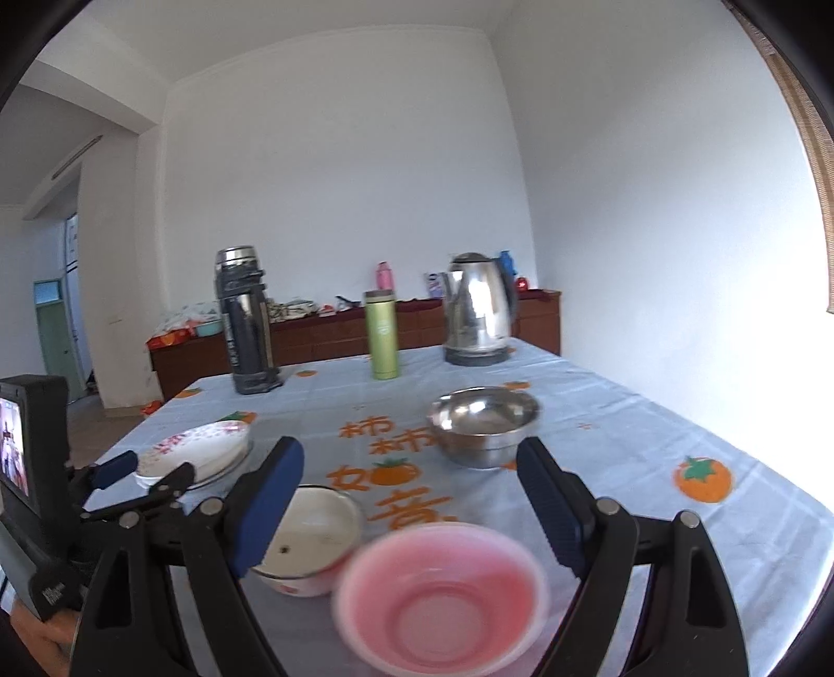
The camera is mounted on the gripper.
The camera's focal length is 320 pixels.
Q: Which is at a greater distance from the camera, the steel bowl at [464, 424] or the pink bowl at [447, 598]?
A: Of the two, the steel bowl at [464, 424] and the pink bowl at [447, 598], the farther is the steel bowl.
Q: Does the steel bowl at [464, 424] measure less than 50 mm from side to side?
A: no
